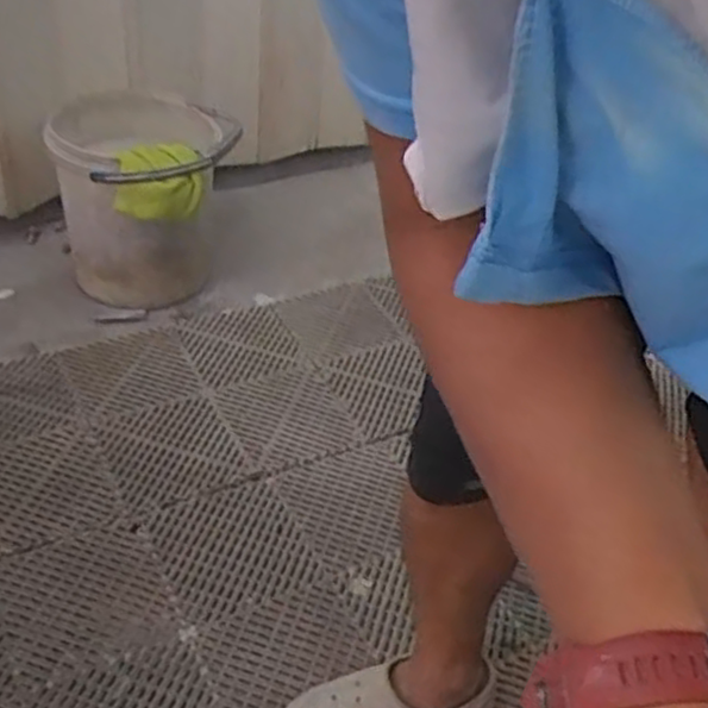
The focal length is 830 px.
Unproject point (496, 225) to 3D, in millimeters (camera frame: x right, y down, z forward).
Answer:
(45, -41, 265)

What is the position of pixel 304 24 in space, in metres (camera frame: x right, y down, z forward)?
(-0.106, -0.698, 1.775)

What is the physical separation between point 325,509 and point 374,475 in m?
0.106

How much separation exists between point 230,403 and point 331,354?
222 mm

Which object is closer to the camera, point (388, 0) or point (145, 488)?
point (388, 0)

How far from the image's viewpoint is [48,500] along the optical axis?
1.181 m

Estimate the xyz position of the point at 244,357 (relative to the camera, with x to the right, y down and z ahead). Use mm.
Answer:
(-194, 6, 1481)

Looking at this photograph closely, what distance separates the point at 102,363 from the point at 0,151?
19.49 inches

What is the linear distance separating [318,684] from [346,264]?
971 millimetres

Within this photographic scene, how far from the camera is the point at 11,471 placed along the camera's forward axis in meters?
1.221

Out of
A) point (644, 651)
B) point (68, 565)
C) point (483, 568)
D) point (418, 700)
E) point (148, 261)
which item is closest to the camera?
point (644, 651)

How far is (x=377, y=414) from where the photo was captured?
4.594 feet

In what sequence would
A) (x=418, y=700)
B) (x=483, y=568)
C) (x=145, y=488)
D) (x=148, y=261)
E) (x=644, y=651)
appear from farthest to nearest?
1. (x=148, y=261)
2. (x=145, y=488)
3. (x=418, y=700)
4. (x=483, y=568)
5. (x=644, y=651)

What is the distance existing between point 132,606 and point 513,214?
37.14 inches

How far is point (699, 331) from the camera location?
1.032 ft

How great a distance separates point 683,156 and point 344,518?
1.034 metres

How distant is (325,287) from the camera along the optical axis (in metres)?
1.692

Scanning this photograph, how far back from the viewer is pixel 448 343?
1.096ft

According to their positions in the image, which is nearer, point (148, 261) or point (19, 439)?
point (19, 439)

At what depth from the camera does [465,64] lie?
9.73 inches

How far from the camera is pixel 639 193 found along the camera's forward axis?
0.822 ft

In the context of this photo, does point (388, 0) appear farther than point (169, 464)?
No

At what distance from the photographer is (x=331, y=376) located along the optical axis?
1.456 m
